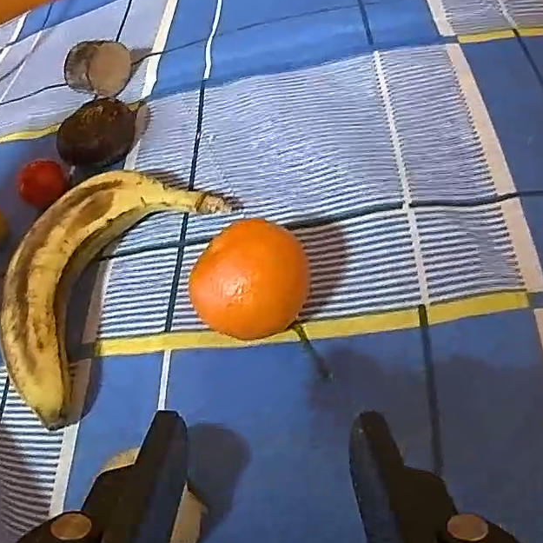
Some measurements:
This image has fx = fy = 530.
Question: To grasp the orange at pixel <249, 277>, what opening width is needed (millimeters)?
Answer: That'd be about 38 millimeters.

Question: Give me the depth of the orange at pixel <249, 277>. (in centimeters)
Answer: 16.7 centimeters.

